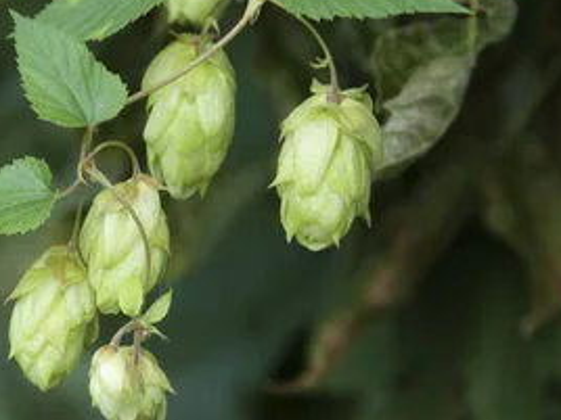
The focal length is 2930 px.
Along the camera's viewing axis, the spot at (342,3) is 61 centimeters out.
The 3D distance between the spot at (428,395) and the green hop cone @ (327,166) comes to 36 centimeters.
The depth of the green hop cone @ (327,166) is 60 centimeters.
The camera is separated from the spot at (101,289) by 60 centimeters.
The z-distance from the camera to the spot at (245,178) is 92 centimeters.
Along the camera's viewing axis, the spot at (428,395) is 94 centimeters out.
